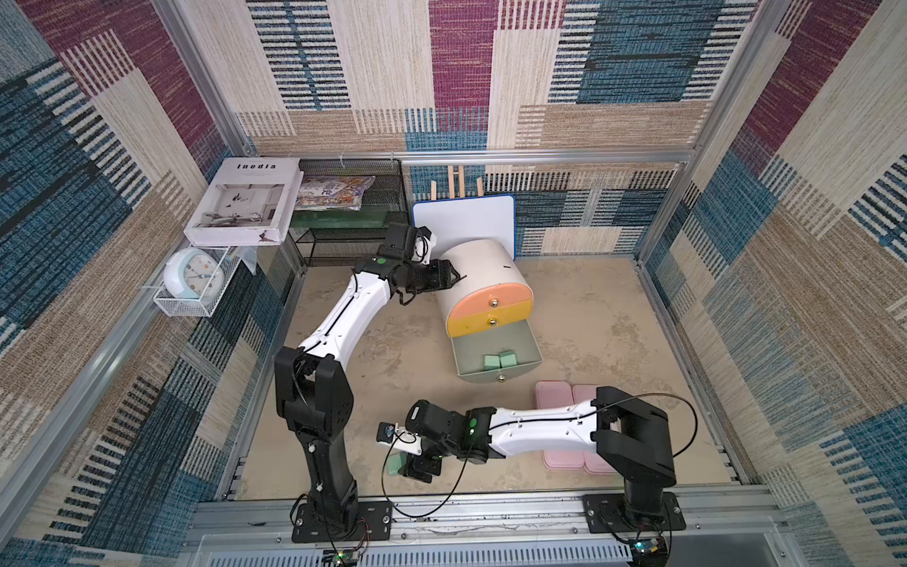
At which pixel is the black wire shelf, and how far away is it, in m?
(346, 210), 0.831 m
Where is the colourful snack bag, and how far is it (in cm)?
(337, 192), 85.3 cm
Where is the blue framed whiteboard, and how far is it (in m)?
(492, 218), 1.069 m
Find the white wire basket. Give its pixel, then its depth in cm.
(196, 279), 66.6 cm
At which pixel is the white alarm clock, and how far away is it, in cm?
(189, 272), 65.8 cm
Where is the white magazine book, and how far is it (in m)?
(248, 201), 0.764 m
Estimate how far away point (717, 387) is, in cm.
93.2
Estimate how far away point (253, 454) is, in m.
0.855
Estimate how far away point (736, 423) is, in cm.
87.0
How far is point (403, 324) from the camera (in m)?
1.071
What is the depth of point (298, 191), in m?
0.861
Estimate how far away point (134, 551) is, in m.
0.621
